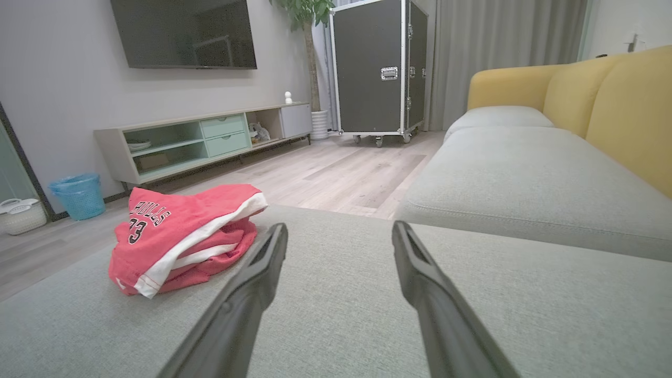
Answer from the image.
Operator: Pick the nearer of the surface at <416, 62> and the surface at <312, 25>.
Robot: surface at <416, 62>
Operator: The surface at <375, 75> vs the surface at <196, 46>: is the first one farther from the camera? (yes/no)
Robot: yes
Operator: What's the 3D distance the surface at <195, 71> to the surface at <196, 46>? [metres] Just the number.
Robot: 0.19
Operator: dist the surface at <375, 75> to the surface at <312, 25>? [metres] Just the number.
Robot: 1.33
Operator: How much distance separates the camera from the surface at <327, 118>? [metres] Just the number.
Robot: 3.35
